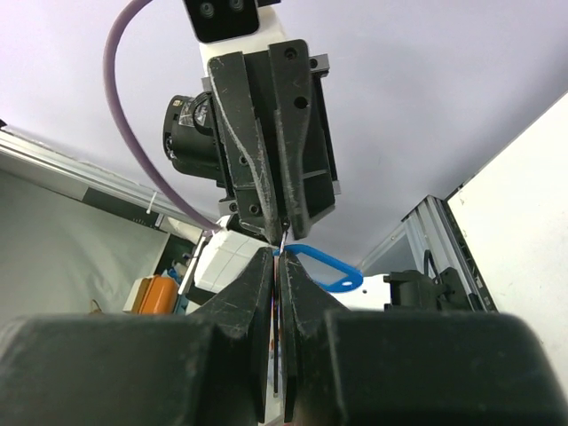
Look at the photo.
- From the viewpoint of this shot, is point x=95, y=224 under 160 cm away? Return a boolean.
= False
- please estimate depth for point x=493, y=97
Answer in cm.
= 59.3
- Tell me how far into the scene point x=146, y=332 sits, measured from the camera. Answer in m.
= 0.032
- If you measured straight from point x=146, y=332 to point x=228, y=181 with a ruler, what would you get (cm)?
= 20.3
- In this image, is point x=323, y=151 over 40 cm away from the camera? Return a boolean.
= False
